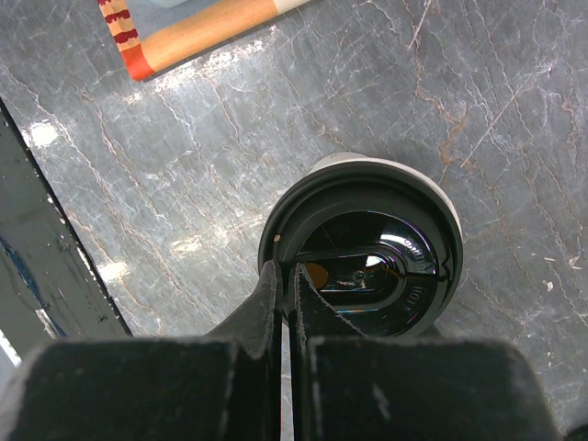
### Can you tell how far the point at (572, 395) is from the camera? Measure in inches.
12.1 inches.

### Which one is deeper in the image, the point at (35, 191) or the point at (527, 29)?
The point at (35, 191).

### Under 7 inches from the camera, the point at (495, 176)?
No.

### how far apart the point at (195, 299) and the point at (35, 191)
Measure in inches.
6.1 inches.

